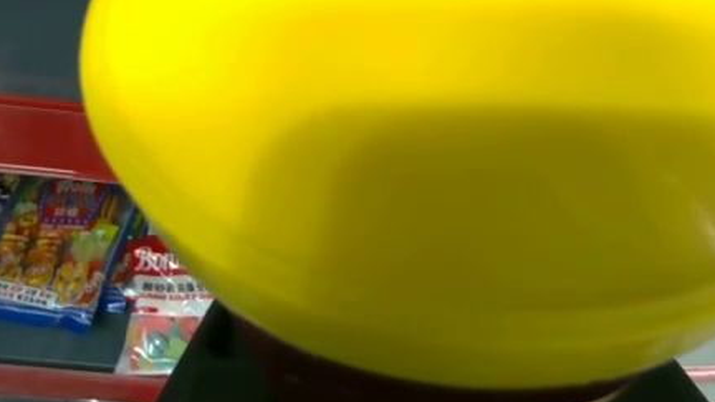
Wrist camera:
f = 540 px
- depth to point 81,258 (millimetres): 641
- farther object (point 73,260 | point 27,134): point 73,260
- point 58,222 z-depth (millimetres): 664
